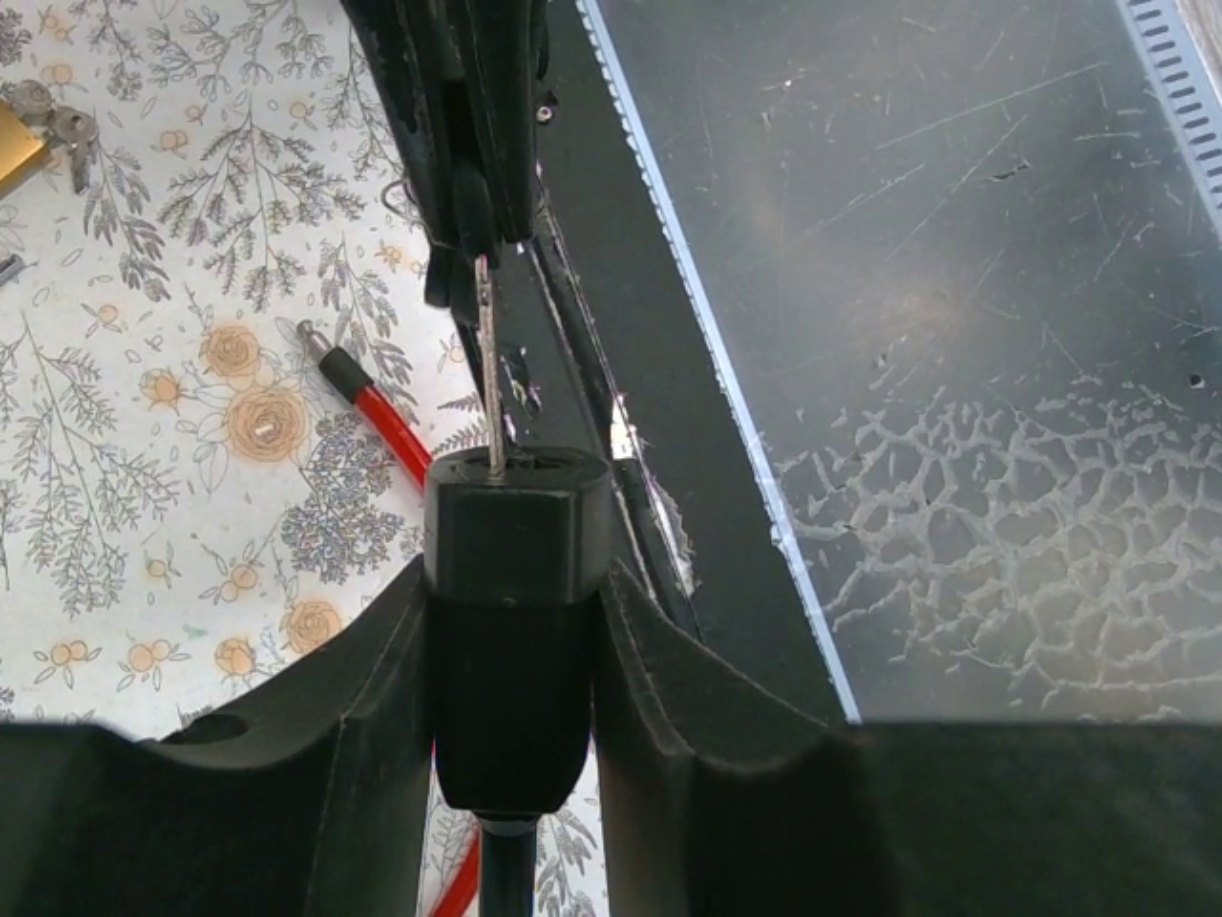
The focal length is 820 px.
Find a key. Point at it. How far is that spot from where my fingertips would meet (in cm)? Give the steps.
Where the fingertips would meet: at (518, 571), depth ≈ 14.9 cm
Key: at (73, 128), depth ≈ 42.4 cm
Forward = object depth - fingertip depth = 42.4 - 14.9 = 27.5 cm
Right of the fingertips ≈ -23.7 cm
Down from the fingertips ≈ -19.5 cm
Total distance = sqrt(forward^2 + right^2 + down^2) = sqrt(27.5^2 + (-23.7)^2 + (-19.5)^2) = 41.2 cm
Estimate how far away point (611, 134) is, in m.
0.46
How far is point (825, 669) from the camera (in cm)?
43.1
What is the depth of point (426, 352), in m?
0.43
